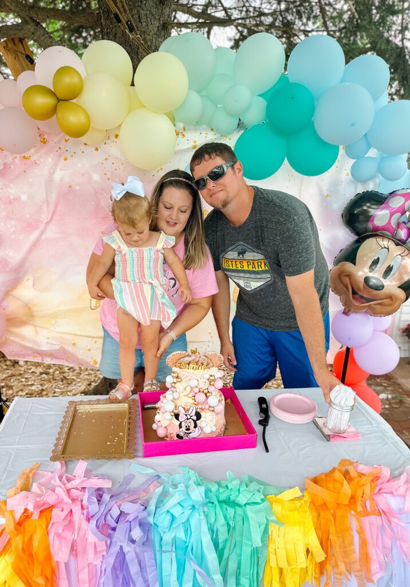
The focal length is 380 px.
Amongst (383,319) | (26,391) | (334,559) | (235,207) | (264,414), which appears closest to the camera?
(334,559)

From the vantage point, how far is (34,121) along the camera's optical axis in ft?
7.77

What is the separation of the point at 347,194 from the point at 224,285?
5.20ft

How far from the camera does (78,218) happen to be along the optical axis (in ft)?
9.55

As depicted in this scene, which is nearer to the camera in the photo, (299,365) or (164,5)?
(299,365)

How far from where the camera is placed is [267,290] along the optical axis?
80.0 inches

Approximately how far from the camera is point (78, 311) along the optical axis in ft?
10.6

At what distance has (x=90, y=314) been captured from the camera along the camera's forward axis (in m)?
3.27

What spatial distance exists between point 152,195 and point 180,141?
117 cm

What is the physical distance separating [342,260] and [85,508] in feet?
6.61

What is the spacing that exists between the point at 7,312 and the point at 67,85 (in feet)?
6.23

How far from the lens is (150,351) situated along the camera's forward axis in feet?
6.36

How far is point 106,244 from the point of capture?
1839 mm

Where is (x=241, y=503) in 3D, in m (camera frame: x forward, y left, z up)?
(1.11, -0.11, -0.60)

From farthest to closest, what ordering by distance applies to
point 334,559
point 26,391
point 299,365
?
1. point 26,391
2. point 299,365
3. point 334,559

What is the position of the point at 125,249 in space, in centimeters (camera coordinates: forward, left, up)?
(178, 37, 21)

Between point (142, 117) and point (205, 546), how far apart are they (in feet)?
6.87

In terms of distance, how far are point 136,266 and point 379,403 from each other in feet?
7.13

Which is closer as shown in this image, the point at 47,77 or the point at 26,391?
the point at 47,77

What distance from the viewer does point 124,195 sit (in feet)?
5.51

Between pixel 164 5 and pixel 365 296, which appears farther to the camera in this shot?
pixel 164 5

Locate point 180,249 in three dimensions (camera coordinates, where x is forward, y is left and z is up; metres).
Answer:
(1.95, 0.13, 0.22)

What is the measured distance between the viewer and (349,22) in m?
3.24
